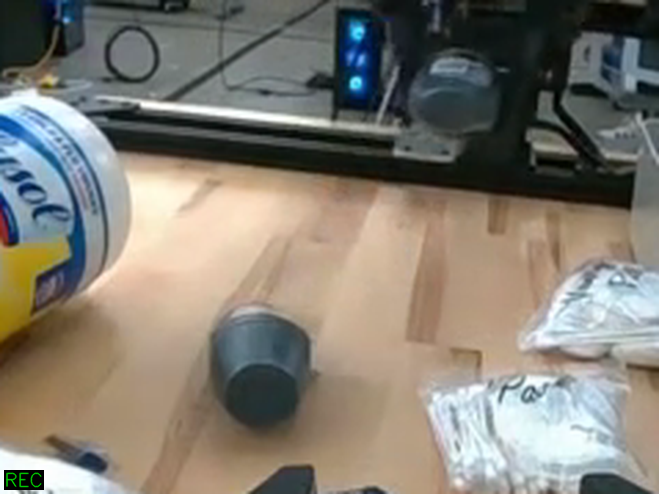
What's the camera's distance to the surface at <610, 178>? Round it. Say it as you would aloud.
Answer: Sixty-six centimetres.
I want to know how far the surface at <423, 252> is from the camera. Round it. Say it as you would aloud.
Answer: Fifty-seven centimetres.
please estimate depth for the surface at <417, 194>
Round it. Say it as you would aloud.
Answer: Sixty-six centimetres.
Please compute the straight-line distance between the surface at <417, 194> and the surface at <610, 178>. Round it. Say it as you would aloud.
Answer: Fourteen centimetres.
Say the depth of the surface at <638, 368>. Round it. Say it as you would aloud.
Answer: Forty-six centimetres.
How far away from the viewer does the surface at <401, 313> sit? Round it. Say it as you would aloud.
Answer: Fifty centimetres.
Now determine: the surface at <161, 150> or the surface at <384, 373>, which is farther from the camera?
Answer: The surface at <161, 150>.
